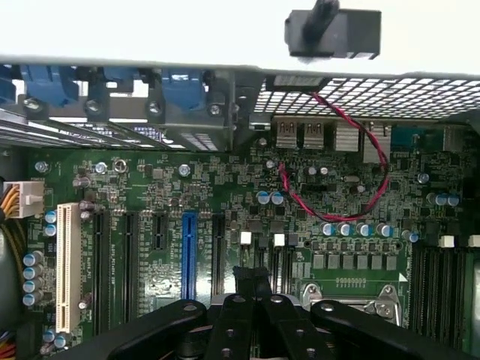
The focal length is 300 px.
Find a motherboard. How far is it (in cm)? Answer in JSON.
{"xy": [166, 224], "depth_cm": 20.6}
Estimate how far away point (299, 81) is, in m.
0.07
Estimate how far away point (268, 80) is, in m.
0.07
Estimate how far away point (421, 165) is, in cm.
21.1
